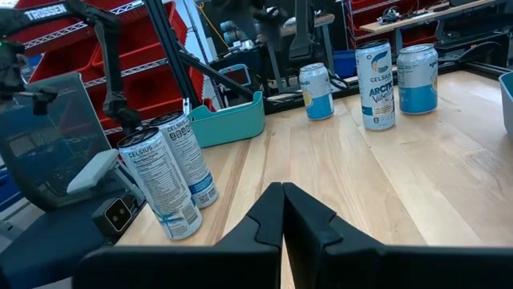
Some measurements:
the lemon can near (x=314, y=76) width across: 64 mm
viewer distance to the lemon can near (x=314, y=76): 576 mm
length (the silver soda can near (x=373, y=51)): 159 mm
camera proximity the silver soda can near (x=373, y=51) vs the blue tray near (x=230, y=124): the silver soda can
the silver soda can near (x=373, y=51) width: 57 mm
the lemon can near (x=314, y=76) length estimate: 129 mm
